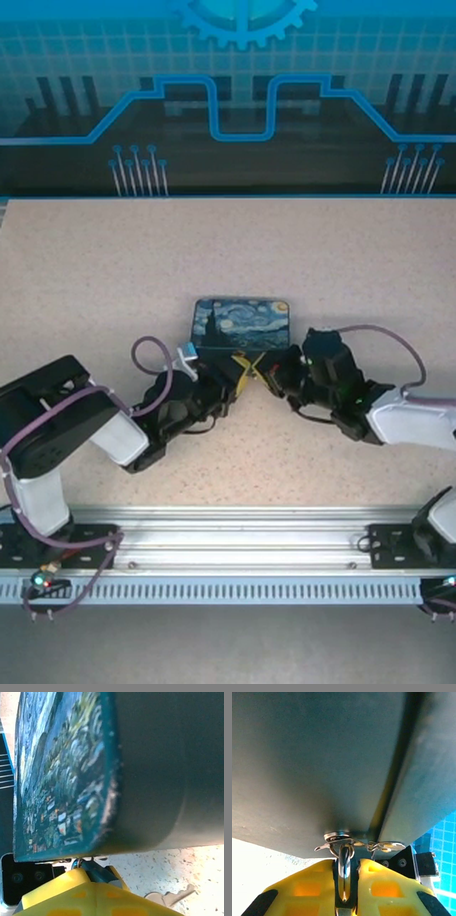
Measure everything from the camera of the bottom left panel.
[request] I need to know: is the key @ (172, 897) nearer the camera than the spot at (93, 899) is? True or false?
[reply] false
[request] Estimate the camera's range to the spot at (189, 740).
[reply] 44 mm or so.
[request] Given 72 mm, is the spot at (78, 775) nearer the camera than that? True or false?
[reply] true
[request] What's the depth to the spot at (56, 831)?
[reply] 63 mm or so.
[request] Please estimate how far the spot at (78, 775) lies from the key @ (172, 897).
[reply] ~166 mm
[request] If you measured from the camera, would the spot at (223, 860) or the spot at (180, 907) be closer?
[reply] That would be the spot at (223, 860).
[request] Report the point-to-point distance between the spot at (168, 880) and the spot at (223, 860).
[reply] Close to 56 mm.
[request] What distance is the spot at (168, 880) from the camera at?
[reply] 184 mm from the camera.
